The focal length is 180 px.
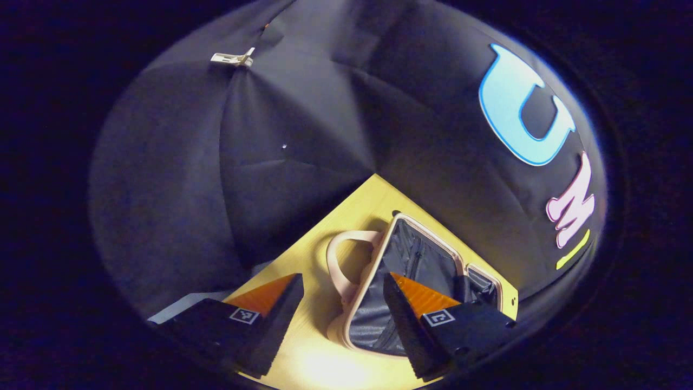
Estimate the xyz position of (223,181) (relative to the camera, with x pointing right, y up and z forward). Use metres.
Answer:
(-0.262, 0.041, 0.307)

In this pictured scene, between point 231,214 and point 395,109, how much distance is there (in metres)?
0.482

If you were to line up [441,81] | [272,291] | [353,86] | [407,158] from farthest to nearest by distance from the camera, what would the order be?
[407,158], [353,86], [441,81], [272,291]

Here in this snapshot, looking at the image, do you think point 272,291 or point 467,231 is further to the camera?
point 467,231

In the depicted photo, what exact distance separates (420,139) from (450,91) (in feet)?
0.521

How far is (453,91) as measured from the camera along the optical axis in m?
0.236

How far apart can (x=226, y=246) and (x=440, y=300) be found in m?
0.487

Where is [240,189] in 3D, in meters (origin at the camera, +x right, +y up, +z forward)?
(-0.245, 0.025, 0.354)

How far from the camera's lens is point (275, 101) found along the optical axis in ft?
0.916

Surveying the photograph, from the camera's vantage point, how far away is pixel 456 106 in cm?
25.8

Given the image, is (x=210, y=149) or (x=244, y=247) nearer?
(x=210, y=149)

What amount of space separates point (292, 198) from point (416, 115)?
1.322 ft

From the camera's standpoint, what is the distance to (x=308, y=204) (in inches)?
20.28

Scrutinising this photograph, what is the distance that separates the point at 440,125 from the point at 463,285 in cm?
39.5

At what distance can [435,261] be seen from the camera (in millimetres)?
314

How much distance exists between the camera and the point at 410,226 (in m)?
0.360

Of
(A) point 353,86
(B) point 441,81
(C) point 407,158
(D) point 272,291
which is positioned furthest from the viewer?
(C) point 407,158

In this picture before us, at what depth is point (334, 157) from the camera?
0.456m

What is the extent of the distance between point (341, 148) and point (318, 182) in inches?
5.15

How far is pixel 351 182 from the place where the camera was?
20.99 inches

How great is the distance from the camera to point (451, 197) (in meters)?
0.420

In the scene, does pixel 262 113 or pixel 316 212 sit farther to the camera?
pixel 316 212

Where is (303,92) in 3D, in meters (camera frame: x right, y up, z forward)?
(-0.088, 0.254, 0.296)
